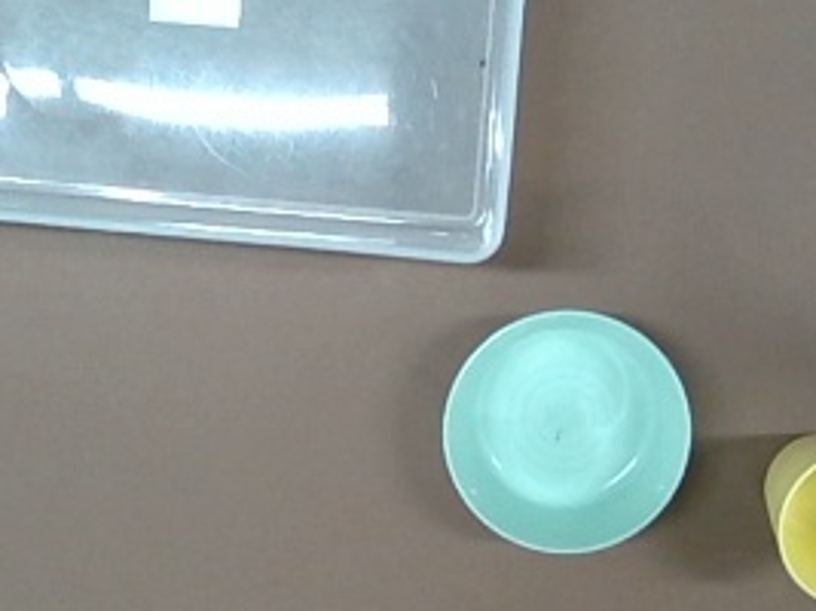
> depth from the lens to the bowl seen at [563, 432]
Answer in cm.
Roughly 61.5 cm from the viewpoint.
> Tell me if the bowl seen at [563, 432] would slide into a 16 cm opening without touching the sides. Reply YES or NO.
YES.
